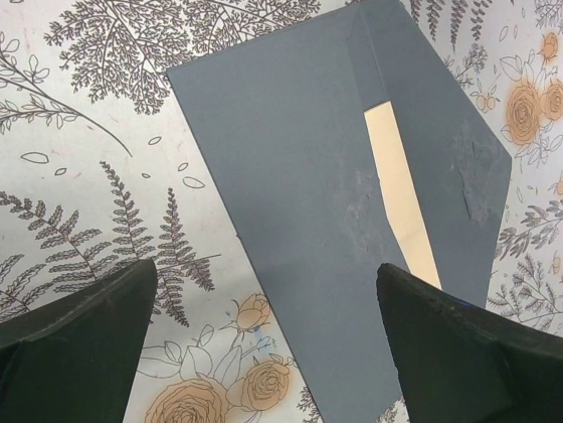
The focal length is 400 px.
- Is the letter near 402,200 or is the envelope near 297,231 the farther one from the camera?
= letter
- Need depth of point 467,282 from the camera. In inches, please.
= 10.2
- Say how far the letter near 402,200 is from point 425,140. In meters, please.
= 0.037
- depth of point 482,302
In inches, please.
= 10.7
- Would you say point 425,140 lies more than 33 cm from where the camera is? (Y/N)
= N
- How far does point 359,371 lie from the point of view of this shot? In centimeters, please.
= 22.5
